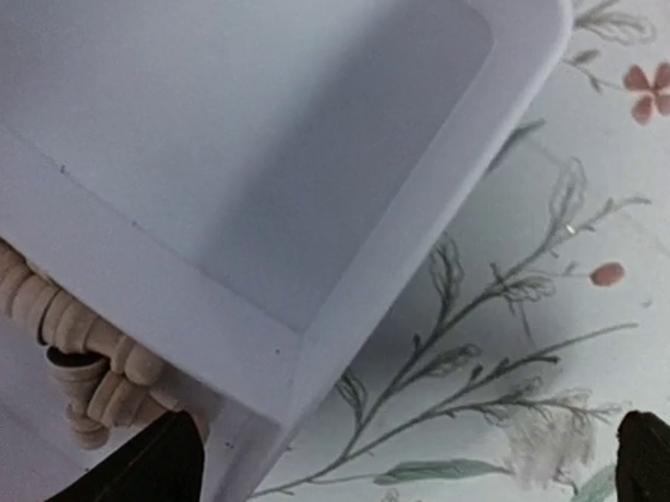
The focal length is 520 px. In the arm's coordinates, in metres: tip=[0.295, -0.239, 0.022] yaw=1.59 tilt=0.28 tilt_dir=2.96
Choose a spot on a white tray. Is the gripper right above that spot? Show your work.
White tray: pixel (232, 61)
Spot straight below the gripper: (404, 397)
Offset right in the picture ≈ -0.035 m
Offset up in the picture ≈ 0.076 m
Picture right, in the arm's axes = (cos(yaw), sin(yaw)) = (cos(1.59), sin(1.59)) = (-0.019, 1.000)
Picture up, in the arm's axes = (-sin(yaw), cos(yaw)) = (-1.000, -0.019)
Move = offset right × picture right + offset up × picture up = -0.035 × (-0.019, 1.000) + 0.076 × (-1.000, -0.019) = (-0.075, -0.036) m
Goal = tip + move = (0.295, -0.239) + (-0.075, -0.036) = (0.220, -0.275) m
Distance to move = √((-0.075)² + (-0.036)²) = 0.083 m
Lined up (within 0.02 m)? 0.083 ≥ 0.02, so no
